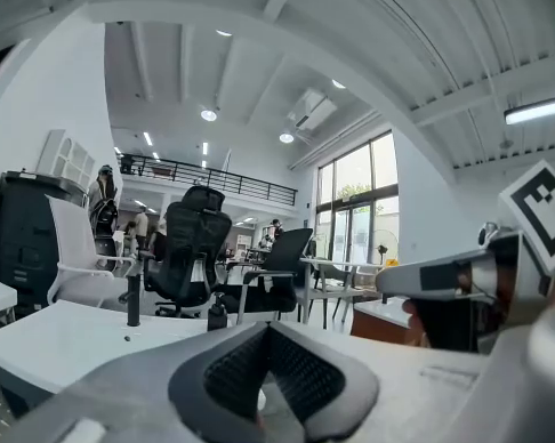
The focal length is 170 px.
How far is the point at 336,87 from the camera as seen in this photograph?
159.07 inches

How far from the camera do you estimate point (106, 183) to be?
1.475 meters

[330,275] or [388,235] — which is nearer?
[330,275]

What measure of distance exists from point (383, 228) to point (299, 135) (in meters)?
4.087

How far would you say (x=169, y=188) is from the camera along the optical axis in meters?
5.245

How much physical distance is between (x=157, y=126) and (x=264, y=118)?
3860 millimetres

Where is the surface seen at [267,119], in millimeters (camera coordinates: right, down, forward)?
(-299, -3693, 5759)

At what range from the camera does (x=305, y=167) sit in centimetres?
666.3

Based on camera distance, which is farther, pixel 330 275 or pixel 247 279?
pixel 330 275

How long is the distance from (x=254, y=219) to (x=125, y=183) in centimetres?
500.9

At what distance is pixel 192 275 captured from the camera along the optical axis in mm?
1038

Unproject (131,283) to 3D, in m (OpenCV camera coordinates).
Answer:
(-0.453, 0.190, 0.410)

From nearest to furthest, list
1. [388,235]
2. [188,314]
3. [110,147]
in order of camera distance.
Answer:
[188,314] < [110,147] < [388,235]

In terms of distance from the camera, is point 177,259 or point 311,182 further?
point 311,182

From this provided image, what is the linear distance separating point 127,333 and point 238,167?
21.143 feet

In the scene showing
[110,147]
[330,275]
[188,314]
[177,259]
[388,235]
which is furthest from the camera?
[388,235]

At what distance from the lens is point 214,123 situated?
5.616 meters

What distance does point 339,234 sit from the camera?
5.292 m

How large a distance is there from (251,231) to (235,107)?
4720 mm

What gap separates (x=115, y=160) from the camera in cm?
292.2

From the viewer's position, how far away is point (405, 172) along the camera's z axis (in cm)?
341.3

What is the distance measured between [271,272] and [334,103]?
5.125 metres

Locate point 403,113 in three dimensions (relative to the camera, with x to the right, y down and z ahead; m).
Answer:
(1.358, -1.164, 1.489)
